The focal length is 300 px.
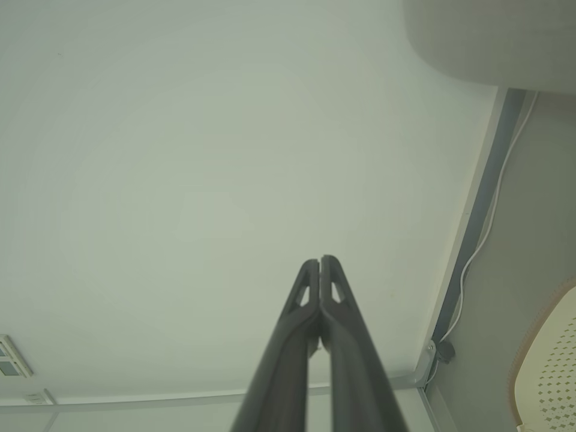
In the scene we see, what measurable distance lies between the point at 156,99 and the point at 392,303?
78.3cm

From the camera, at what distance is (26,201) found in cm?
65.9

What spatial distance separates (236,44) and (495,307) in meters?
0.825

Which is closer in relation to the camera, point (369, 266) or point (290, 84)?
point (290, 84)

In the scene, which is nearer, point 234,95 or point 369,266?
point 234,95

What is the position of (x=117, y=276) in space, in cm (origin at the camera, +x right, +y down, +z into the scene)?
(-42.7, 15.2, 75.8)

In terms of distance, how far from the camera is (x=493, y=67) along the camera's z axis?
0.871 ft

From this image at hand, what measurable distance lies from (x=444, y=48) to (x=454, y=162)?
1.344 feet

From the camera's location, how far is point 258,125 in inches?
24.35

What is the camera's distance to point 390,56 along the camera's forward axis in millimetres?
573

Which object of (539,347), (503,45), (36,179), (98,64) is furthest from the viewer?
(36,179)

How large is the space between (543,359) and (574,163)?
0.352m

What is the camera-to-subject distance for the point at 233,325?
850 mm

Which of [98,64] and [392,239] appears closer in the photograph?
[98,64]

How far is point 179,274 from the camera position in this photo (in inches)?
30.09

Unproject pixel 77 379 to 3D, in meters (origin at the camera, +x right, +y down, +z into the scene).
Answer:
(-0.659, 0.509, 0.914)

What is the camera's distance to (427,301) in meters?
0.857

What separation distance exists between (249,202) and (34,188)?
44.0cm

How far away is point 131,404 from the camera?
963 mm

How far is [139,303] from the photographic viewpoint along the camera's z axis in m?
0.798

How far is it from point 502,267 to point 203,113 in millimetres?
761

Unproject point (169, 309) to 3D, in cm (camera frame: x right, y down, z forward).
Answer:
(-32.4, 25.5, 81.3)

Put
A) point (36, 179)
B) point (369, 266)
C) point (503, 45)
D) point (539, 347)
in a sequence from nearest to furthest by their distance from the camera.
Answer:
1. point (503, 45)
2. point (539, 347)
3. point (36, 179)
4. point (369, 266)
